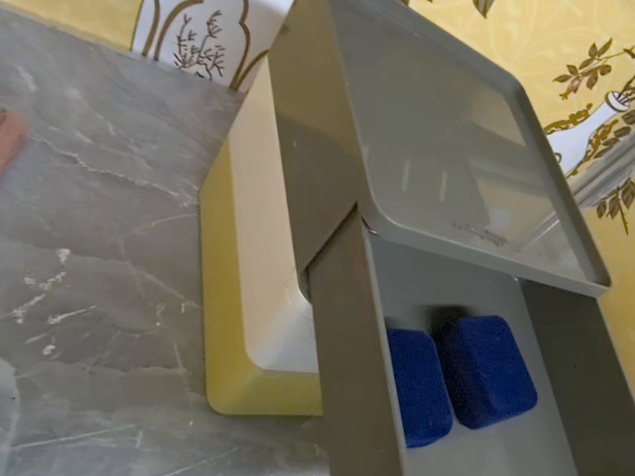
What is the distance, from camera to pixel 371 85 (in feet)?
0.979

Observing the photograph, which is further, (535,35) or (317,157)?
(535,35)

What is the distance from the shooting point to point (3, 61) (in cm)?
45.5

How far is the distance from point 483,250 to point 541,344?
14.3cm

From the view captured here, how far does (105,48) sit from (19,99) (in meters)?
0.109

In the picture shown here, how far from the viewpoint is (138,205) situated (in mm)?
439

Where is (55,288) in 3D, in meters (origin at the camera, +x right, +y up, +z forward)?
(-0.172, -0.035, 0.365)

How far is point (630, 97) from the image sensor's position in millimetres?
743

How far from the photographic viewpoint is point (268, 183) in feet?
1.094

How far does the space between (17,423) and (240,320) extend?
5.33 inches

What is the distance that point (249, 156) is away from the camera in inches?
14.69

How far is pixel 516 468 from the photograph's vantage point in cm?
27.3

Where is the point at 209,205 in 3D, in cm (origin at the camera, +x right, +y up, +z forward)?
(-8.5, 2.3, 43.9)

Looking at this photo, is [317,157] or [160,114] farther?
[160,114]

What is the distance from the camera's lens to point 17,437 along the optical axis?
0.999 feet

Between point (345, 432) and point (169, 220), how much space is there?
0.283 m

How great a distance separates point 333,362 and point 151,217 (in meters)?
0.257

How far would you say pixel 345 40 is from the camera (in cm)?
31.1

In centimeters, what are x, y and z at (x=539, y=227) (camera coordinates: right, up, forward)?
(14.5, 0.6, 31.1)

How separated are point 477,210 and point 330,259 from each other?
9.3 cm

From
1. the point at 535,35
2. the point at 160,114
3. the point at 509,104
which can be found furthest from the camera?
the point at 535,35

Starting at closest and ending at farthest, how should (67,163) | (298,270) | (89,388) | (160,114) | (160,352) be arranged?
(298,270), (89,388), (160,352), (67,163), (160,114)

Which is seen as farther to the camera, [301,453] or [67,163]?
[67,163]
